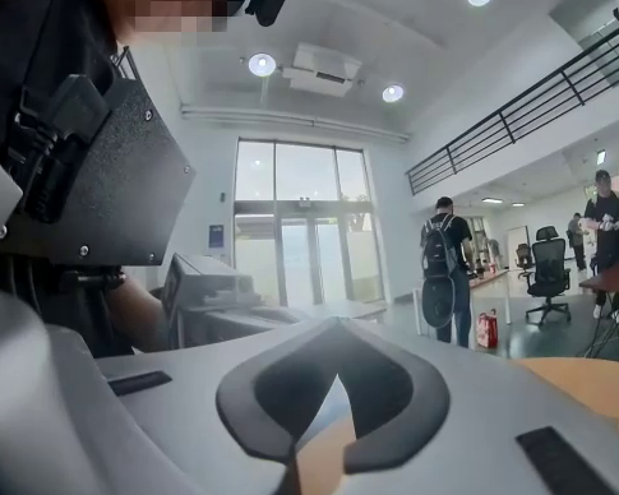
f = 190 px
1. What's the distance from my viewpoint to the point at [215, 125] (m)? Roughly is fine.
5.66
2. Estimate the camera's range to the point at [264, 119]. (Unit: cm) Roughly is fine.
566
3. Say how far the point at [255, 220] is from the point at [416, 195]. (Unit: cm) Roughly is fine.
617
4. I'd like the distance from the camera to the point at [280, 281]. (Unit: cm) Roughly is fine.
611
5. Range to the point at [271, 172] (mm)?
6321
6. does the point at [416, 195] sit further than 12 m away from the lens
No
